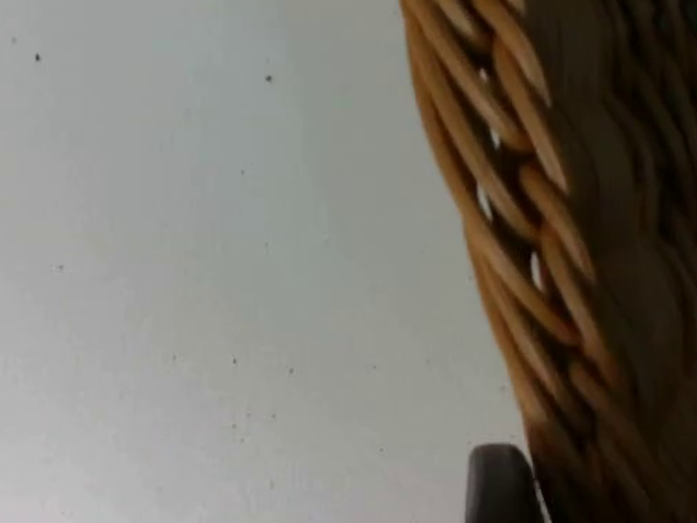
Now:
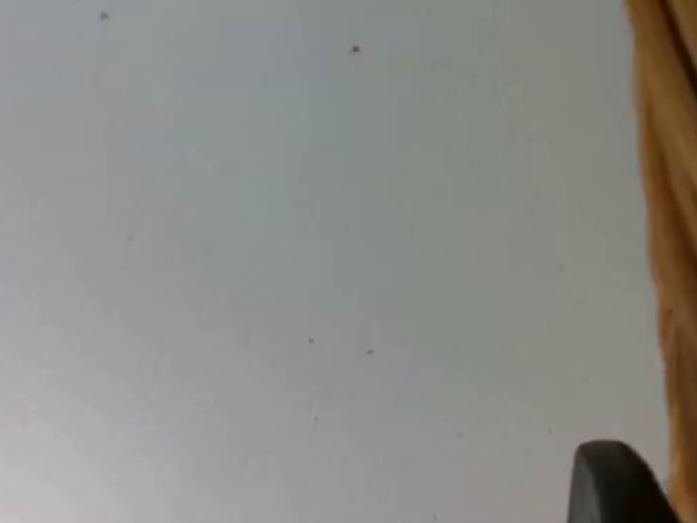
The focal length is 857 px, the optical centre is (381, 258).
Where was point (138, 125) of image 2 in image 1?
[62, 153]
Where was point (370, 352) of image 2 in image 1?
[288, 363]
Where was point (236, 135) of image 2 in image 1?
[153, 159]
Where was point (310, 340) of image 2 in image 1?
[231, 353]
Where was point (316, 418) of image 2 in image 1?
[239, 429]
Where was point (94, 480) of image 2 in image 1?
[31, 497]
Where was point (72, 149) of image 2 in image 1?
[1, 178]
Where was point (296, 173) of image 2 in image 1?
[211, 193]
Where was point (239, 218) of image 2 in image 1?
[159, 238]
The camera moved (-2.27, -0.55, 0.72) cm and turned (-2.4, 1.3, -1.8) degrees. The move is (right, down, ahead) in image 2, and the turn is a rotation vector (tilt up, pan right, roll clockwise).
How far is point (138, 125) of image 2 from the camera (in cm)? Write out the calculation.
Match in image 1: (62, 153)
Lens distortion: small
Corrected for the turn = (62, 153) rotated by (2.4, -1.3, 1.8) degrees = (42, 105)
Parallax in x = 42 - 138 = -96 px
Pixels from centre = 42 - 381 = -339 px
Depth = (focal length × move right - pixels from centre × move ahead) / parallax = (857 × (-2.27) - (-339) × 0.72) / (-96) = (-1945.39 - (-244.08)) / (-96) = -1701.31 / (-96) = 17.7 cm
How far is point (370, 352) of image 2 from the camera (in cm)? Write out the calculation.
Match in image 1: (288, 363)
Lens distortion: small
Corrected for the turn = (288, 363) rotated by (2.4, -1.3, 1.8) degrees = (266, 324)
Parallax in x = 266 - 370 = -104 px
Pixels from centre = 266 - 381 = -115 px
Depth = (focal length × move right - pixels from centre × move ahead) / parallax = (857 × (-2.27) - (-115) × 0.72) / (-104) = (-1945.39 - (-82.8)) / (-104) = -1862.59 / (-104) = 17.9 cm
